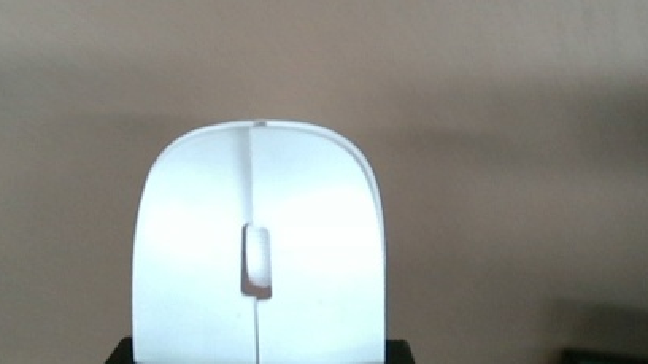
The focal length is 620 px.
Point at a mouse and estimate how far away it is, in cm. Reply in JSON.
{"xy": [259, 255], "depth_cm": 13.4}
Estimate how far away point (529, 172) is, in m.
0.215
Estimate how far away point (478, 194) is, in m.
0.216
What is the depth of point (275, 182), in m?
0.132
